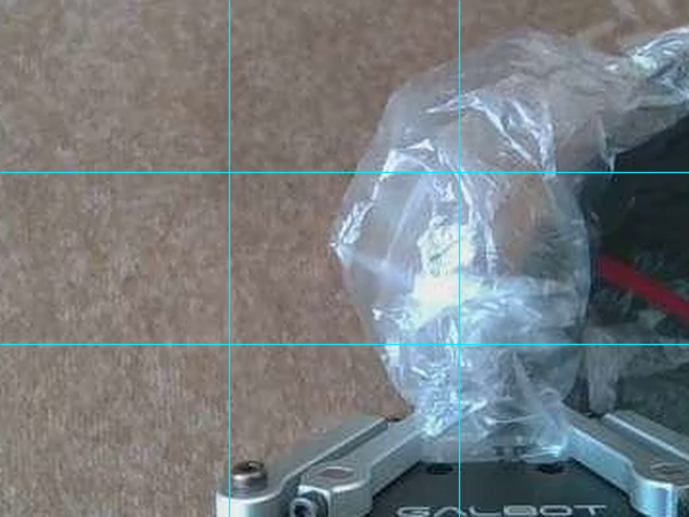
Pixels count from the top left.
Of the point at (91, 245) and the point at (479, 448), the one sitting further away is the point at (91, 245).
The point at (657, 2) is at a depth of 21 inches.
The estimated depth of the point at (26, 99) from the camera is 18 inches.
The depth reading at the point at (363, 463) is 6 inches.
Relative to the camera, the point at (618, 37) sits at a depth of 20 inches.
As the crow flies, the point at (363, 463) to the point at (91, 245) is 13 inches.
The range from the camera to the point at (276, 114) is 19 inches.
